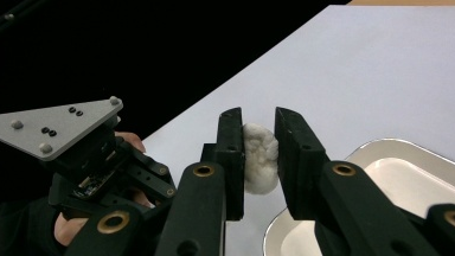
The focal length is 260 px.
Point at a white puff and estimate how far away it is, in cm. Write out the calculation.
Pixel: (260, 141)
Edges: (260, 126), (260, 193)
Apparent size = 193 − 126 = 67 px
Actual size ≈ 2.5 cm
Depth = focal length × actual size ÷ apparent size = 260 × 2.5 ÷ 67 = 9.7 cm
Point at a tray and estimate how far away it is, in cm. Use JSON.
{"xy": [421, 179], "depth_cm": 19.8}
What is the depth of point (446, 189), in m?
0.184
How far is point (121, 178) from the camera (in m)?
0.203
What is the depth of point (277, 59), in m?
0.486
